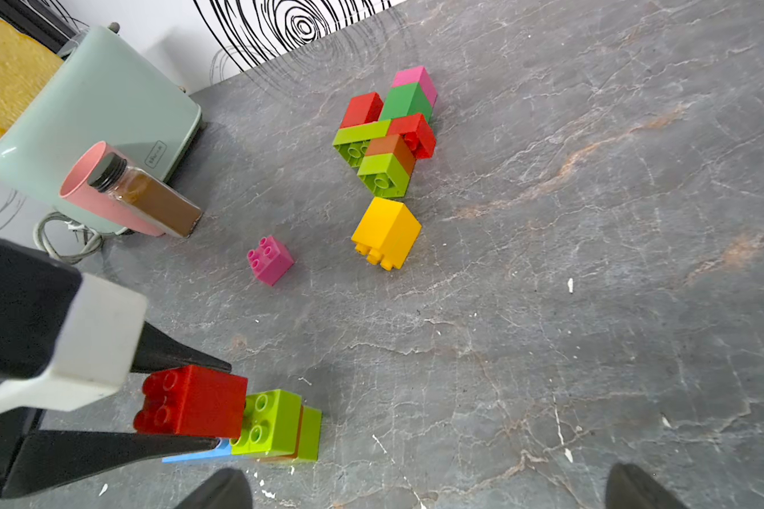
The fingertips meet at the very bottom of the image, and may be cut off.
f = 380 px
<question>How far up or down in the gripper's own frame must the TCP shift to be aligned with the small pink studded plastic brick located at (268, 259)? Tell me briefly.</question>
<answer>It's 66 mm down.</answer>
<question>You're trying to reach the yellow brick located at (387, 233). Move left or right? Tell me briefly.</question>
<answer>Confirmed: left.</answer>
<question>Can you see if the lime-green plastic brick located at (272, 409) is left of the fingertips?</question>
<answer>Yes.</answer>
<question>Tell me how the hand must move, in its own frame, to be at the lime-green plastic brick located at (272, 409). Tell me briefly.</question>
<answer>Go 92 mm left, 83 mm down and 103 mm forward.</answer>
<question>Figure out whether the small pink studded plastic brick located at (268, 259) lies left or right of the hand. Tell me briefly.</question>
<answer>Left, no doubt.</answer>
